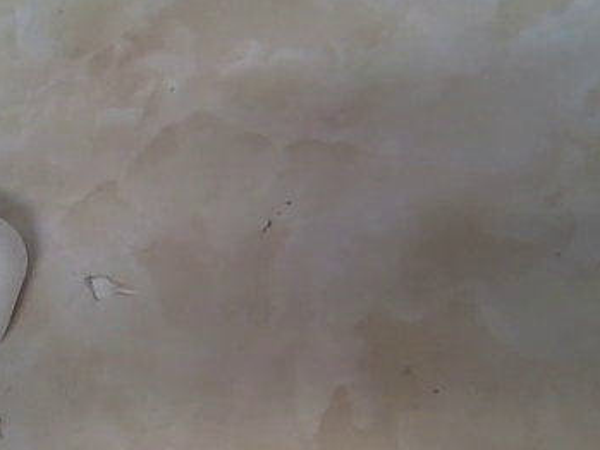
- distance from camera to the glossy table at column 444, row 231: 6 inches
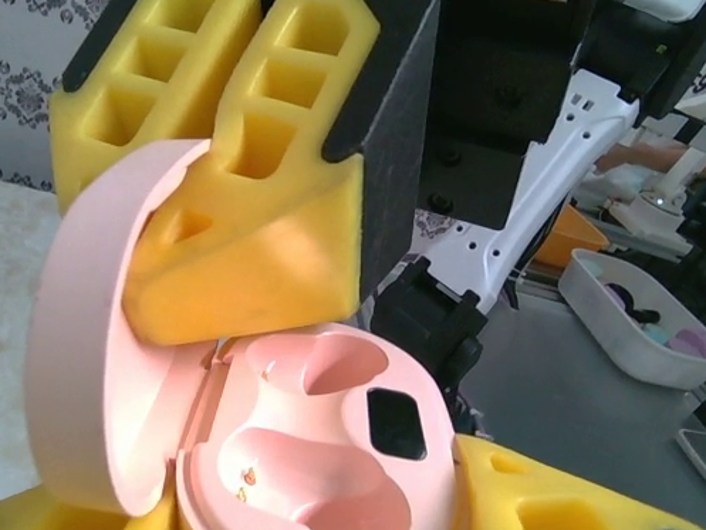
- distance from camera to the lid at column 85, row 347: 2 inches
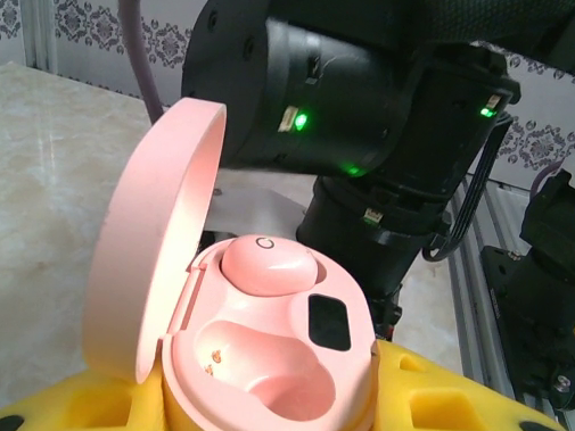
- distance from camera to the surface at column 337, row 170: 6 inches
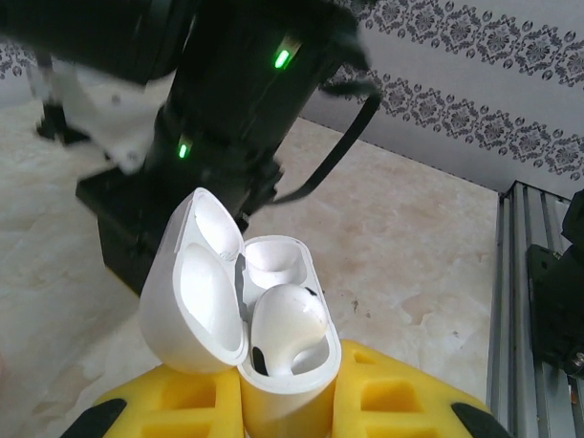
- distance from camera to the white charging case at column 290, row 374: 3 inches
